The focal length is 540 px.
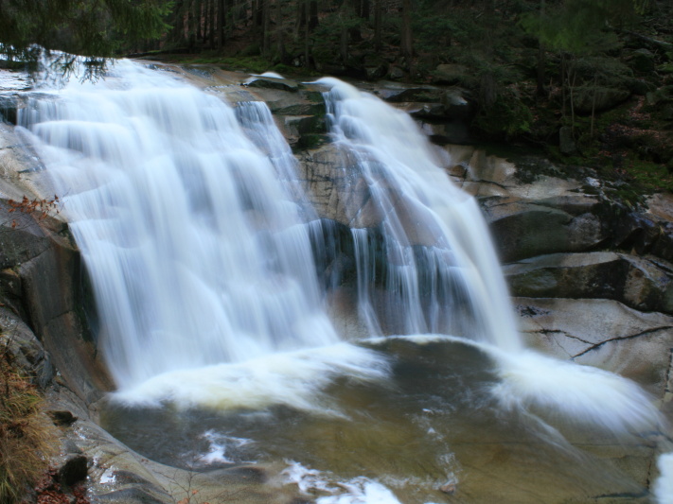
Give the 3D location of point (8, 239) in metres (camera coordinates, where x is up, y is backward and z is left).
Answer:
(0.14, -6.19, 3.72)

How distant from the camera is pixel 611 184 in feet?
40.5

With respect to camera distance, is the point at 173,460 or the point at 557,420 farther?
the point at 557,420

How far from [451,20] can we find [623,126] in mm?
5716

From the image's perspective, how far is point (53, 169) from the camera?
8.63 m

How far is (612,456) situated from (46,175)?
29.1 feet

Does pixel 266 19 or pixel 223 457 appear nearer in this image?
pixel 223 457

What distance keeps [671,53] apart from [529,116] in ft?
13.9

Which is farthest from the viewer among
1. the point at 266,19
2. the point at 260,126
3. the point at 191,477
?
the point at 266,19

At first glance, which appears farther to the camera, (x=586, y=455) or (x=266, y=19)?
(x=266, y=19)

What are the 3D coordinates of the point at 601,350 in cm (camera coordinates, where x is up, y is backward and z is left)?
(-172, -946, -464)

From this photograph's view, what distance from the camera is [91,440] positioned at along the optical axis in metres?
4.94

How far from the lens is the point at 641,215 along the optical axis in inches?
445

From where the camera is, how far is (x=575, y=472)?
609 centimetres

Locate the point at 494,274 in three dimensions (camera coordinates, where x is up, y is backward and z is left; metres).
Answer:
(-0.46, -11.00, -3.21)

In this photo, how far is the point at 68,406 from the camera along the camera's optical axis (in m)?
5.48

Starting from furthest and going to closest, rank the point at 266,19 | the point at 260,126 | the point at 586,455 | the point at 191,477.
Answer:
the point at 266,19
the point at 260,126
the point at 586,455
the point at 191,477

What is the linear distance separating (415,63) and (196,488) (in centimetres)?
1627

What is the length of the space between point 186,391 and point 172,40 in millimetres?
23704

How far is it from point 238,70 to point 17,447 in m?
15.0

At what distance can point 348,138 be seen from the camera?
12990 millimetres

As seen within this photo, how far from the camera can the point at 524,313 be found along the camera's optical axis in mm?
10424

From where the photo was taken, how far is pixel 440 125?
47.3 ft
